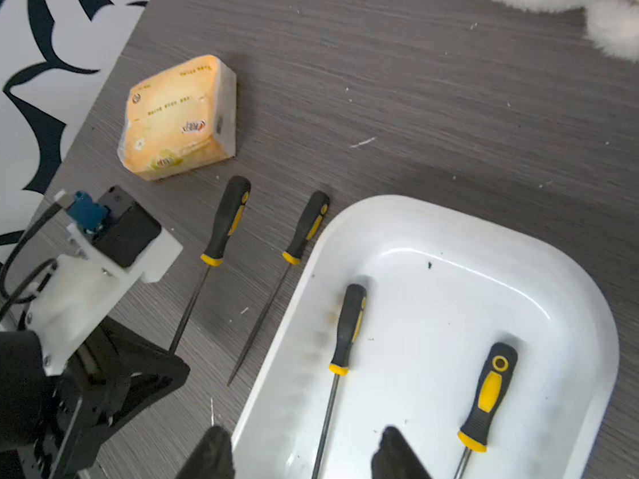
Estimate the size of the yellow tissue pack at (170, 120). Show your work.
Real size ≈ 13.7 cm
Opposite edges: (121, 135), (235, 101)
Size in pixels = √((235 - 121)² + (135 - 101)²) = 119 px
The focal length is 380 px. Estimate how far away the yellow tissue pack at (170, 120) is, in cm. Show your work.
Distance from the camera = focal length · real size / size in pixels = 380 · 13.7 / 119 = 43.7 cm
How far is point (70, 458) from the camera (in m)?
0.197
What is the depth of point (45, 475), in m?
0.200
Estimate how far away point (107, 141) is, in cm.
52.3
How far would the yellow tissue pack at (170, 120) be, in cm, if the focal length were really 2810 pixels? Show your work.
Distance from the camera = focal length · real size / size in pixels = 2810 · 13.7 / 119 = 323.5 cm
